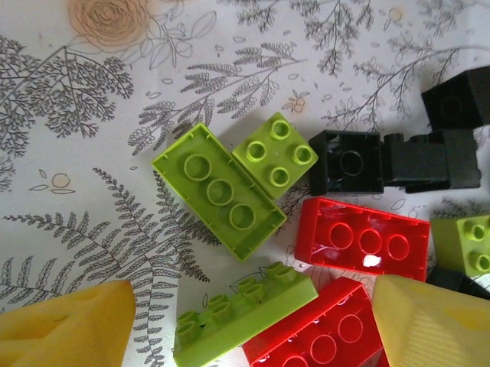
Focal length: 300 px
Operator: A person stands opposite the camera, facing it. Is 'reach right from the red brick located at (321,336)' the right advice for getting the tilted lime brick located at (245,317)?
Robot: Yes.
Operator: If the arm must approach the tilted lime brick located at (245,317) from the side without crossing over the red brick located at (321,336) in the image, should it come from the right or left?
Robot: Left.
